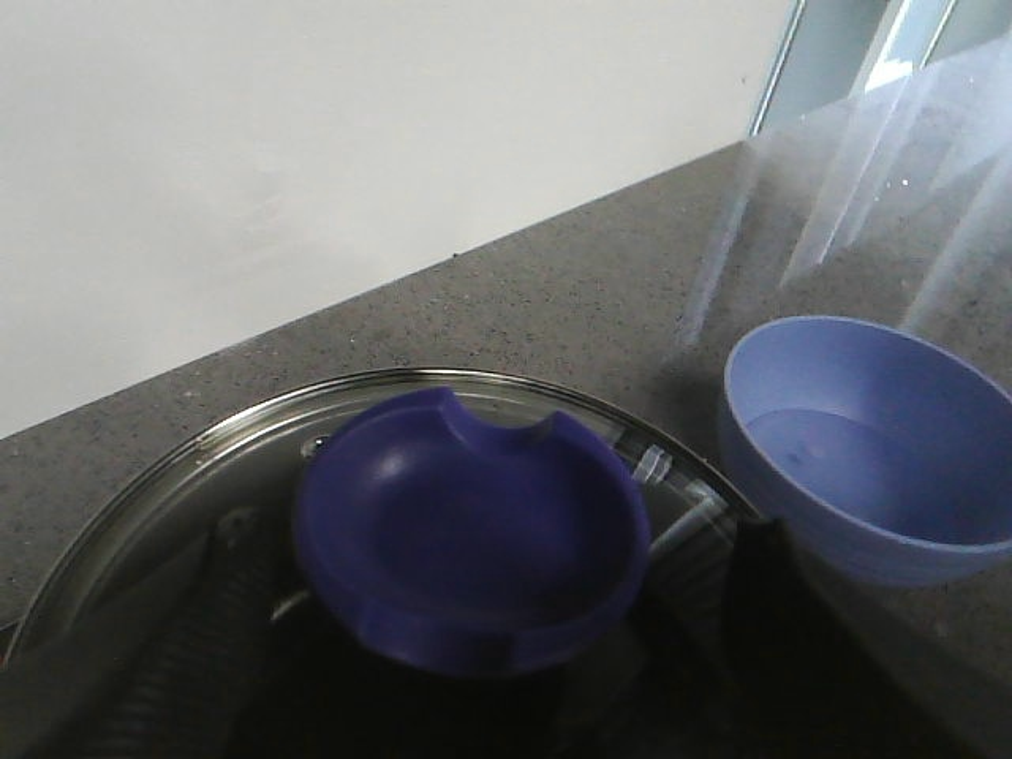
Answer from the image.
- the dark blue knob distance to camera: 141 mm
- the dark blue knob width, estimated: 60 mm
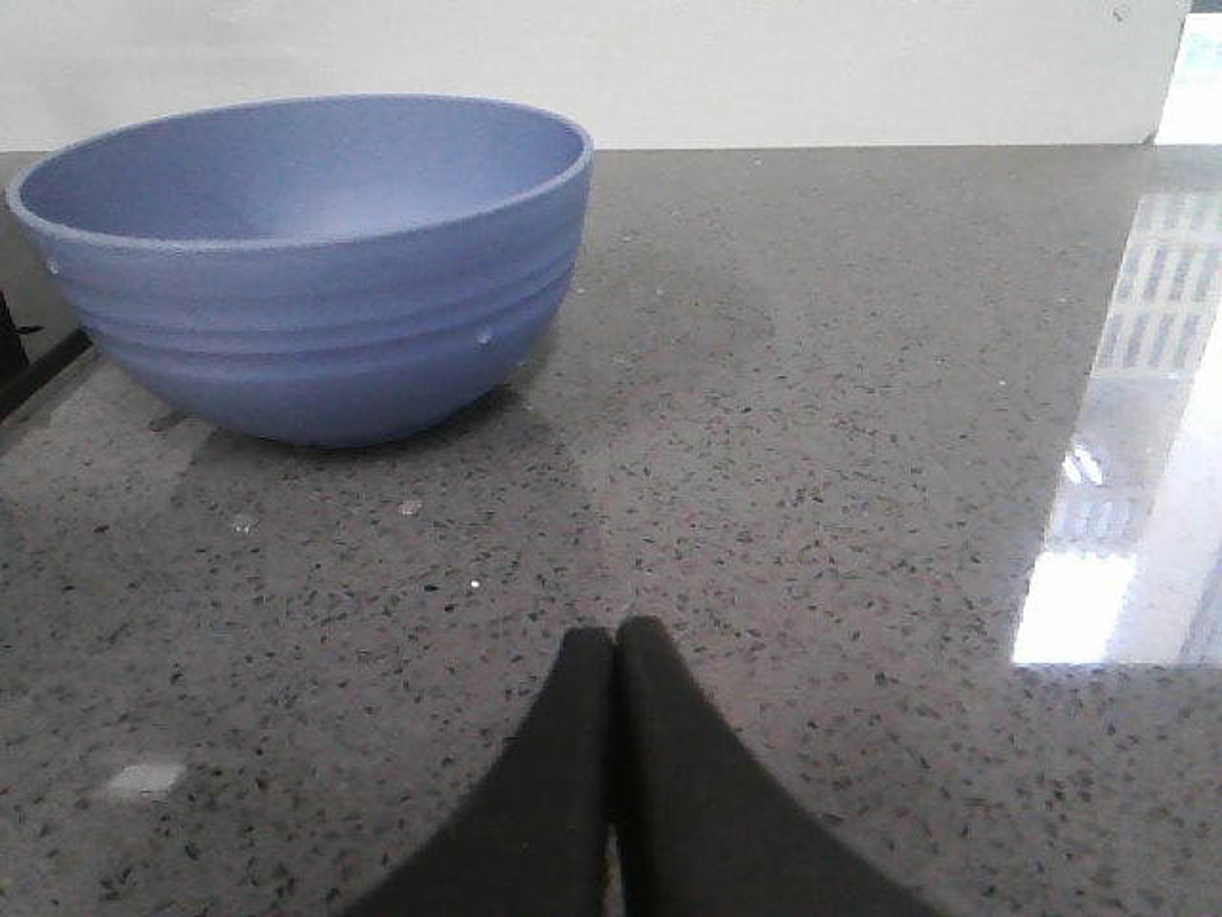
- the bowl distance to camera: 195 mm
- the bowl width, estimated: 121 mm
